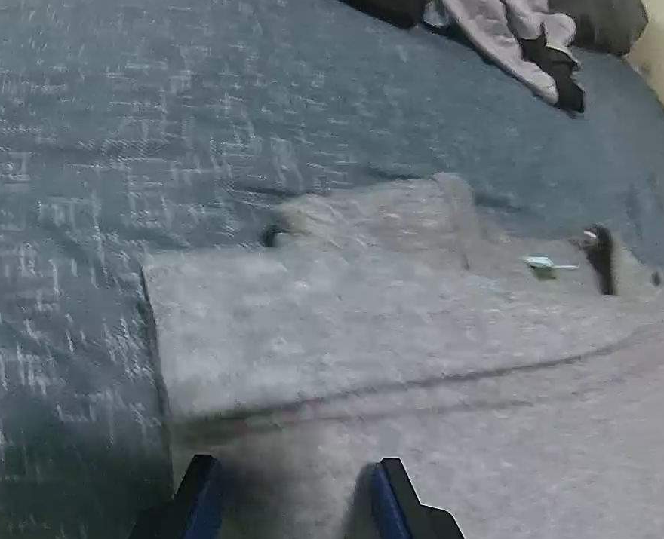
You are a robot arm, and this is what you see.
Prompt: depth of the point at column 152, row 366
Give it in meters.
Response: About 0.12 meters

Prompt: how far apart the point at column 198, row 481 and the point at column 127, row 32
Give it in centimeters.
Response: About 22 centimeters

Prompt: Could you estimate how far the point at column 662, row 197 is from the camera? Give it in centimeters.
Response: About 59 centimeters

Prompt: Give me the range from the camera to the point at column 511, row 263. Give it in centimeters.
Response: About 22 centimeters

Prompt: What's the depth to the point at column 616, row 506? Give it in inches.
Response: About 7 inches

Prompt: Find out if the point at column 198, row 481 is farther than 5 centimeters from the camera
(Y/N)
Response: Y

